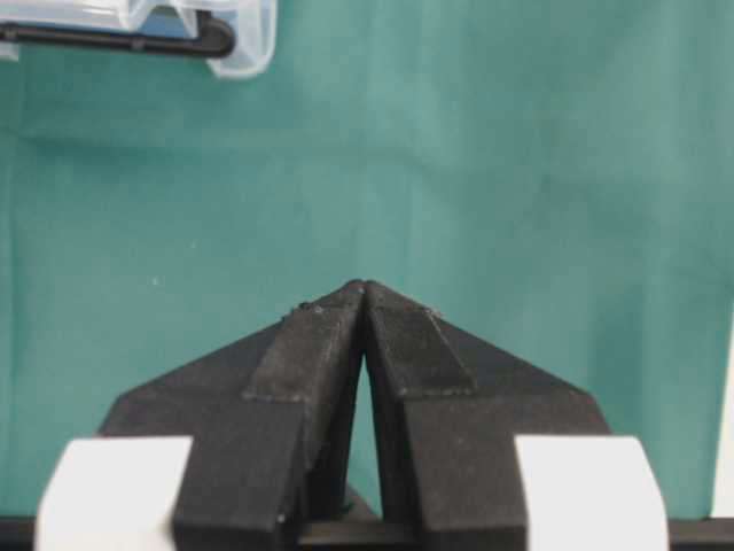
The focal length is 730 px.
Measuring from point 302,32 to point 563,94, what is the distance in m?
0.178

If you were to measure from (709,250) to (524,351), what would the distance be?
147 mm

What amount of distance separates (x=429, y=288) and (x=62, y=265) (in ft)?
0.765

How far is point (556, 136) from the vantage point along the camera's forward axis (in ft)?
1.598

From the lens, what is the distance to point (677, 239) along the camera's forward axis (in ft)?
1.631

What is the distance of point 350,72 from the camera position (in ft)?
1.546

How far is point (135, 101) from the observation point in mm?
457

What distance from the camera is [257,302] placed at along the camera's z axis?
467 millimetres

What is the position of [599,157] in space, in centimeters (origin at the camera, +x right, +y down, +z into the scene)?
(16.5, -7.6, 49.0)

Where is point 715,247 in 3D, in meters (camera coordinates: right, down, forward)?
(0.248, -0.016, 0.500)

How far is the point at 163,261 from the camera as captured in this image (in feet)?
1.511

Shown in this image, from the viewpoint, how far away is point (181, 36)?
1.162 feet

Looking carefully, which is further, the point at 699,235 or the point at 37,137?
the point at 699,235

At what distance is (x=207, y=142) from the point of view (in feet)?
1.516

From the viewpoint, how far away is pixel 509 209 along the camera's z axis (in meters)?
0.484

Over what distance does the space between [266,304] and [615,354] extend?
237 mm

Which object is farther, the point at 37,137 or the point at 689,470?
the point at 689,470

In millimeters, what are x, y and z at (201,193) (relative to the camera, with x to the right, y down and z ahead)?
(-97, -49, 462)

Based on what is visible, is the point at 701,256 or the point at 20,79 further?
the point at 701,256

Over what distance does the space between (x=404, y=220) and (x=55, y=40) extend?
0.230 metres

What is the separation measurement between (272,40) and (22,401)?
0.892 ft
